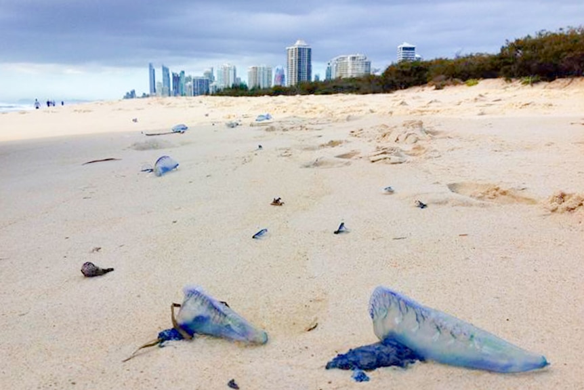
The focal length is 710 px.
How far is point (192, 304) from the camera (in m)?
1.004
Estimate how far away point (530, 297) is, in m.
1.023
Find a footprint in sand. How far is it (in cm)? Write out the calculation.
Position in the image: (490, 192)
Edge pixels: (448, 186), (536, 201)
Size in the image = √((536 − 448)² + (201 − 186)²) = 89 px
True size ≈ 16.0 cm
Distance from the camera = focal length × true size ÷ size in the image = 710 × 16.0 ÷ 89 = 127.6 cm
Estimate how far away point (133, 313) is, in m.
1.030
